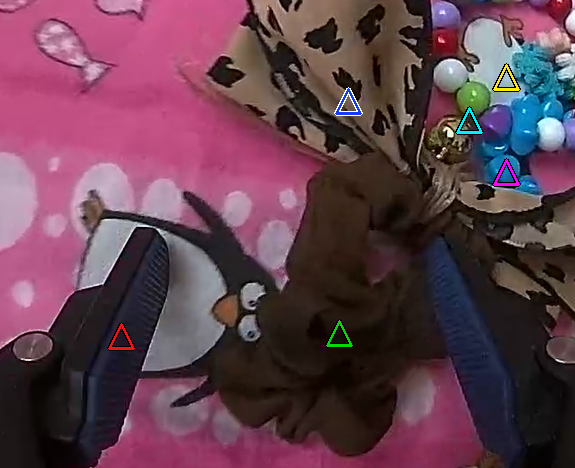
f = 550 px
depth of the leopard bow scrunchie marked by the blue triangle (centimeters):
11.5
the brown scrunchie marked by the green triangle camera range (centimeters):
10.7
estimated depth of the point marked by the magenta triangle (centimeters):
14.2
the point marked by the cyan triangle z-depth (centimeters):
14.5
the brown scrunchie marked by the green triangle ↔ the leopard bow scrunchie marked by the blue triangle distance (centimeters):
4.9
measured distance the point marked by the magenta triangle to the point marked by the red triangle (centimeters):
10.7
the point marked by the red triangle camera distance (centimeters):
9.1
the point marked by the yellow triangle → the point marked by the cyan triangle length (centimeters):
2.5
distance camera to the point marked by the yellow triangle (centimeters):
15.5
